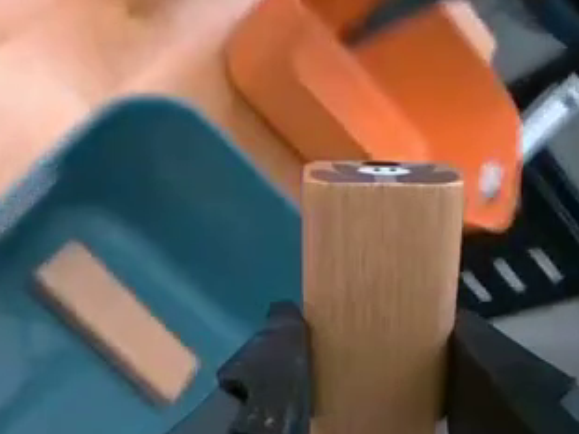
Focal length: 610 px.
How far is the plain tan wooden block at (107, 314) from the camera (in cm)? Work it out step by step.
Actual size ~ 7.8 cm
Edge pixels: (50, 259), (183, 389)
Apparent size = sqrt((183 - 50)**2 + (389 - 259)**2) = 186 px
Distance from the camera = focal length * actual size / apparent size = 610 * 7.8 / 186 = 25.6 cm
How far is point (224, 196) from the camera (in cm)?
25.5
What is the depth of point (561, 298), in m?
0.66
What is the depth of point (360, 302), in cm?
9.3
